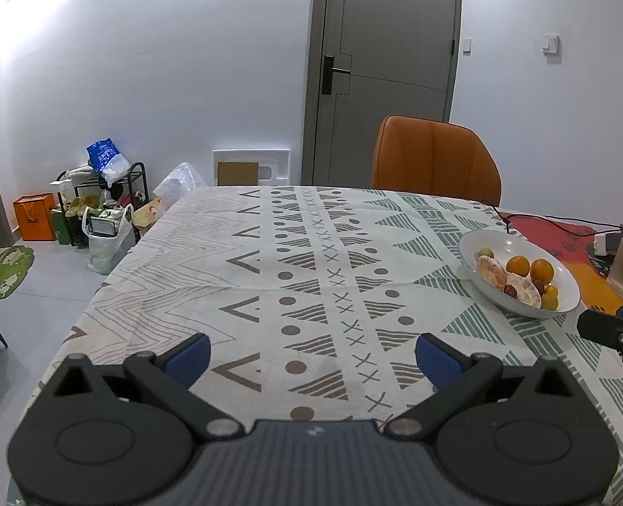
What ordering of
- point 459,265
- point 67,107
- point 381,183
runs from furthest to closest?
1. point 67,107
2. point 381,183
3. point 459,265

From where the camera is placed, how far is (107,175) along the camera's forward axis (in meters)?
1.504

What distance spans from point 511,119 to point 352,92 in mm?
897

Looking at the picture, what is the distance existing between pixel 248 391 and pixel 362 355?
111 mm

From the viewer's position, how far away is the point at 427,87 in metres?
1.602

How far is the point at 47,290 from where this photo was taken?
1.356 m

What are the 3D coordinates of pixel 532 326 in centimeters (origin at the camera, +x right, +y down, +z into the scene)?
(28.2, 9.1, 31.6)

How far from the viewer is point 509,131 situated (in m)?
1.157

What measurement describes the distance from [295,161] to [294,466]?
185.7 centimetres

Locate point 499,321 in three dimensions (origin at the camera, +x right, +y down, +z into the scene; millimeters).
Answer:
(230, 83, 325)

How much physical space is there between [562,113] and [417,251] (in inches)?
39.66

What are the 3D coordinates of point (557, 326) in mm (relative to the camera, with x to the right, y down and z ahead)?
(332, 96, 315)

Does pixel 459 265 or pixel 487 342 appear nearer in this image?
pixel 487 342

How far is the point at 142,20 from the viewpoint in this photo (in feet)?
4.091

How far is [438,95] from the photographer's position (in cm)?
162.6

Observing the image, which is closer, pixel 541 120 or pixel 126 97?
pixel 541 120

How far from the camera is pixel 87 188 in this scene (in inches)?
65.70

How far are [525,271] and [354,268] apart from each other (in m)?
0.257

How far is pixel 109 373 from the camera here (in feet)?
0.252

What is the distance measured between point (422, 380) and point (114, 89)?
2106 millimetres

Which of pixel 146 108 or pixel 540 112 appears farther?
pixel 146 108

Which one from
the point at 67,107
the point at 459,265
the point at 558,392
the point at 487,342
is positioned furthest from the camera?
the point at 67,107

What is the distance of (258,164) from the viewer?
1.767m
